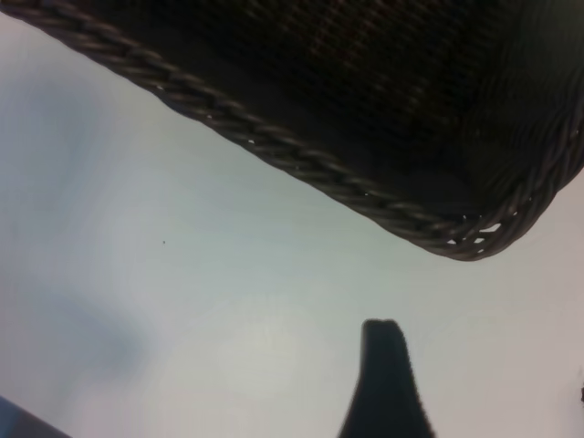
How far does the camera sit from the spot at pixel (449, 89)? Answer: 11.3 in
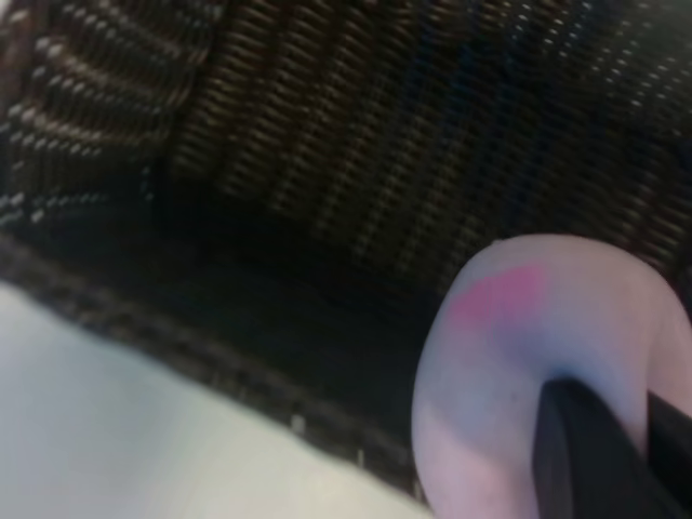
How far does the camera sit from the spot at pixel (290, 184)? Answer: 12.7 in
